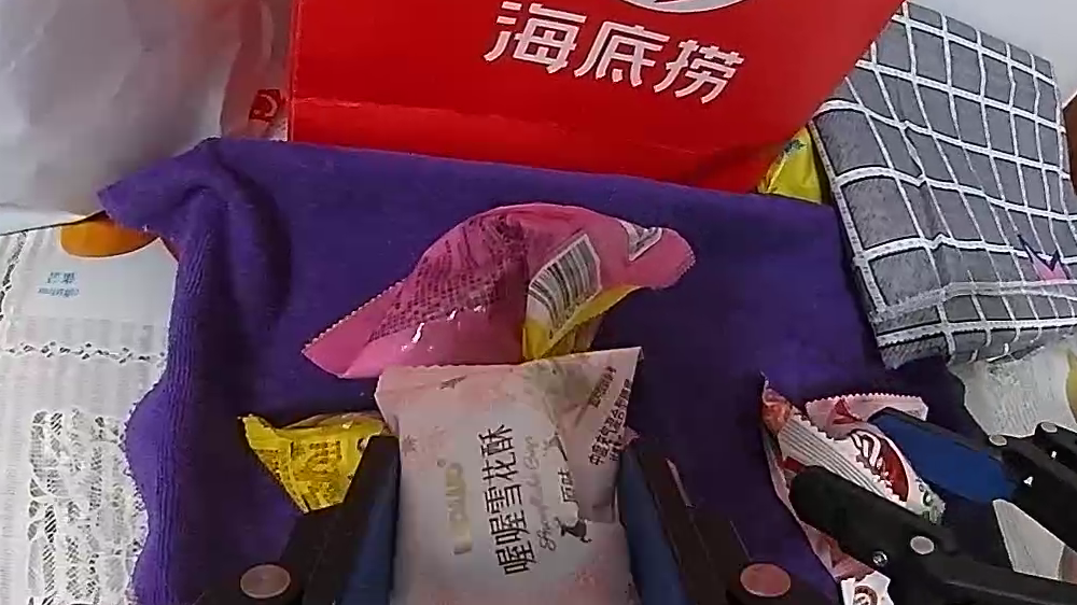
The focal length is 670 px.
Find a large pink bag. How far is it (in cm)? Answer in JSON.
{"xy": [481, 282], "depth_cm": 19.1}
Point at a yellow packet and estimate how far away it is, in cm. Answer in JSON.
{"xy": [309, 454], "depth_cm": 18.3}
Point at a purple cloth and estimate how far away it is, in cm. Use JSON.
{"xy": [331, 207], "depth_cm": 23.6}
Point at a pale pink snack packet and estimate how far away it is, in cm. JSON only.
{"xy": [514, 540], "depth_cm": 10.1}
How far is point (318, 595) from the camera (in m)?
0.073
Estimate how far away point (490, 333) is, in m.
0.186
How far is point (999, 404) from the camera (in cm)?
33.3
